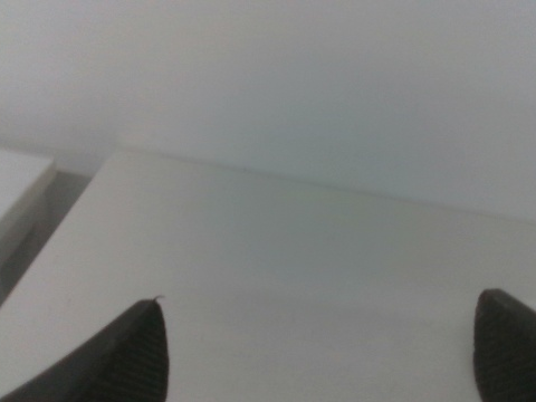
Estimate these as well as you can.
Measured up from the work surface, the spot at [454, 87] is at 0.161 metres.
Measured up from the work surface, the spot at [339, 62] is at 0.165 metres.
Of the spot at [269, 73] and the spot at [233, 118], the spot at [269, 73] is higher.
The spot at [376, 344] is 0.000 metres above the work surface.
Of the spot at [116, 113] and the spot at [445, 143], the spot at [116, 113] is lower.
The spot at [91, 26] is 0.151 metres above the work surface.
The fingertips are 0.259 metres off the work surface.
